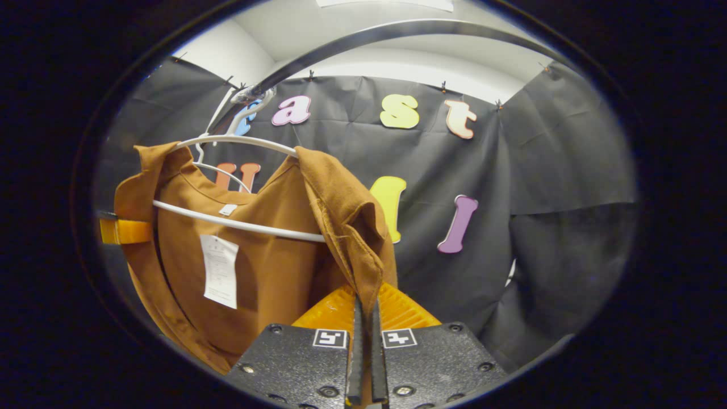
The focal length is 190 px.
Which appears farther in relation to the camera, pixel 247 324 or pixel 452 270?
pixel 452 270

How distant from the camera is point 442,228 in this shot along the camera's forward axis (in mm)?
726

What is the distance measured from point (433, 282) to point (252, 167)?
1041 millimetres

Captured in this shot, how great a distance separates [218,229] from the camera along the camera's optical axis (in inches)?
5.99

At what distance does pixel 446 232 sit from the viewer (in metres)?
0.726

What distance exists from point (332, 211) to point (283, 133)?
0.824 metres

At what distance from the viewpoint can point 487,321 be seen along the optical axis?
0.635 m

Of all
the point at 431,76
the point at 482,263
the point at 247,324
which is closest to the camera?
the point at 247,324

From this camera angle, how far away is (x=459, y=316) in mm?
689

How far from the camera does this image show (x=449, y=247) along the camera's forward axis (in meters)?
0.725

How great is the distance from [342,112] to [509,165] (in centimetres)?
89.6

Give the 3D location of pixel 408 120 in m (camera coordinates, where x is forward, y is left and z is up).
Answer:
(0.778, -0.213, 0.488)

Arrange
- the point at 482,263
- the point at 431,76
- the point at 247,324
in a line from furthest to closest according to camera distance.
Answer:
the point at 431,76
the point at 482,263
the point at 247,324

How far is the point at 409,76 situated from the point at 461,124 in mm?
509

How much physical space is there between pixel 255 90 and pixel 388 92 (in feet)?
2.967

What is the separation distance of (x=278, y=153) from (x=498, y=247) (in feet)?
3.729

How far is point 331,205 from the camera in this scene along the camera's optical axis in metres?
0.140

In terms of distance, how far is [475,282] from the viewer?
0.693 meters

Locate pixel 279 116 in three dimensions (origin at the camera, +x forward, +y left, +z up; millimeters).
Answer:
(750, 437, 536)

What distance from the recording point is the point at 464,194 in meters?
0.725

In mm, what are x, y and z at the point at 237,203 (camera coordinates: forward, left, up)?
(182, 155, 7)

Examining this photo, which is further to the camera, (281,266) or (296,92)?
(296,92)

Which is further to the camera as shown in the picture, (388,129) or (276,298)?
(388,129)
